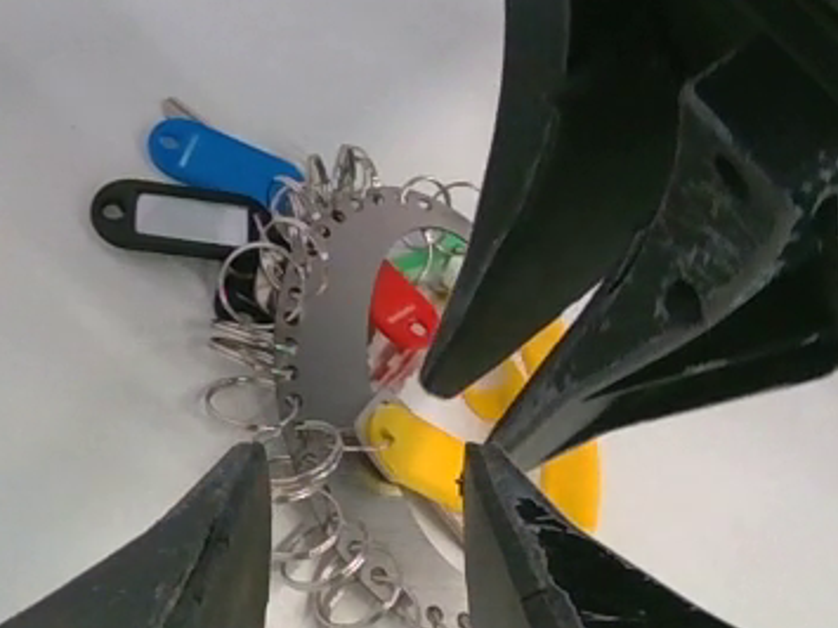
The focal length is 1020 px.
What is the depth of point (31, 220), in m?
0.257
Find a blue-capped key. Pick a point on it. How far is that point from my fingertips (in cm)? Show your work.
Where the fingertips would meet: at (364, 469), depth ≈ 14.9 cm
Blue-capped key: at (199, 154), depth ≈ 28.9 cm
Forward = object depth − fingertip depth = 28.9 − 14.9 = 14.0 cm
Right of the fingertips ≈ -4.9 cm
Down from the fingertips ≈ -7.3 cm
Total distance = √(forward² + right² + down²) = √(14.0² + (-4.9)² + (-7.3)²) = 16.5 cm
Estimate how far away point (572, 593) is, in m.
0.090
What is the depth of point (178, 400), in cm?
24.8
